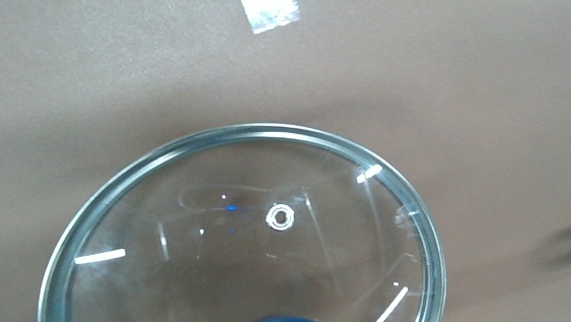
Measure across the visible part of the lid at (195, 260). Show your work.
Physical span: about 19.0 cm
Opposite edges: (46, 273), (438, 239)
Span in the image = sqrt((438 - 46)^2 + (273 - 239)^2) = 393 px
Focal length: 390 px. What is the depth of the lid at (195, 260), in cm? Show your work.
Depth = focal length * physical span / span in the image = 390 * 19.0 / 393 = 18.9 cm
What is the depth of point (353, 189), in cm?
20.9
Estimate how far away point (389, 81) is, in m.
0.209
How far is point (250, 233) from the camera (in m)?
0.202
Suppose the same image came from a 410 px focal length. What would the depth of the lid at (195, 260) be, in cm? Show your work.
Depth = focal length * physical span / span in the image = 410 * 19.0 / 393 = 19.8 cm
